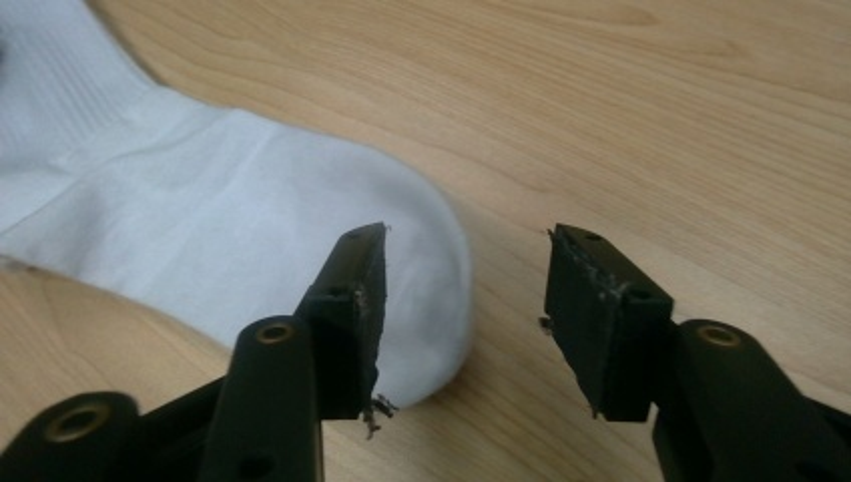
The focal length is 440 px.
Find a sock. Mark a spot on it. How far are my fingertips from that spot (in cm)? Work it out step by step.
Where the fingertips would meet: pixel (459, 266), depth: about 11.2 cm
Sock: pixel (181, 201), depth: about 17.1 cm
Forward = object depth - fingertip depth = 17.1 - 11.2 = 5.9 cm
Right of the fingertips: about -10.4 cm
Down from the fingertips: about -2.2 cm
Total distance = sqrt(forward^2 + right^2 + down^2) = sqrt(5.9^2 + (-10.4)^2 + (-2.2)^2) = 12.2 cm
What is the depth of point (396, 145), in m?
0.175
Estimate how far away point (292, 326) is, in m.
0.071
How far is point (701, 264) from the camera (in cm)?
14.8
